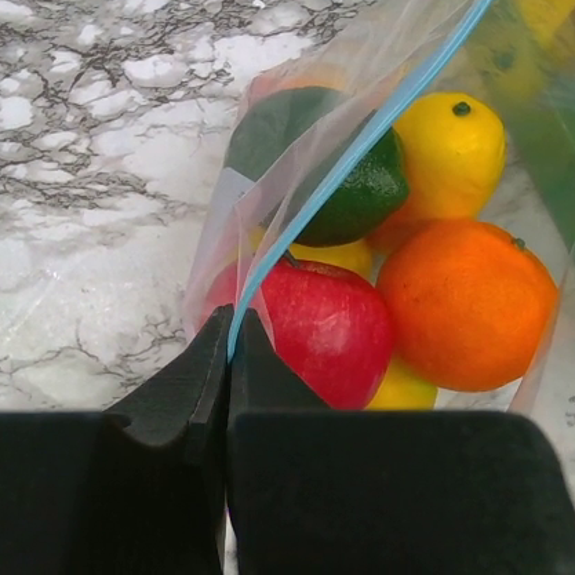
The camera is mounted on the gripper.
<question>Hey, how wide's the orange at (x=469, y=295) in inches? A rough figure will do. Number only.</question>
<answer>3</answer>
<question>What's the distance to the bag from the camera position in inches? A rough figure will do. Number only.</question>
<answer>11</answer>
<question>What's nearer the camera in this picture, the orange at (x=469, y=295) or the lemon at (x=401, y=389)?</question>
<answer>orange</answer>
